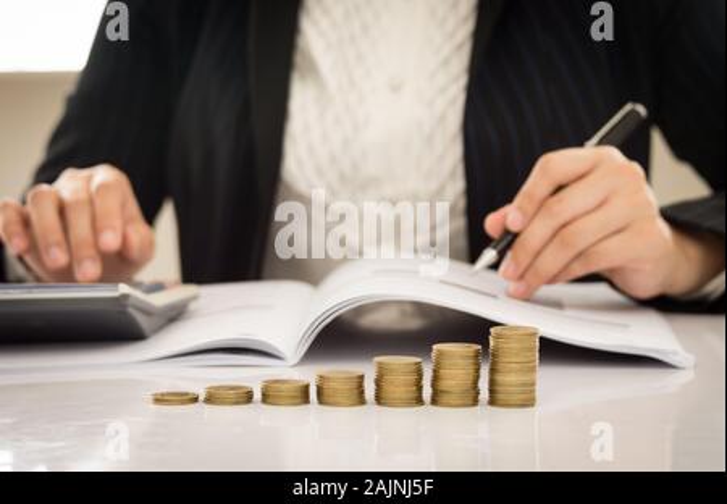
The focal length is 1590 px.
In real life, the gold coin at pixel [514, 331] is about 2.1 cm long.
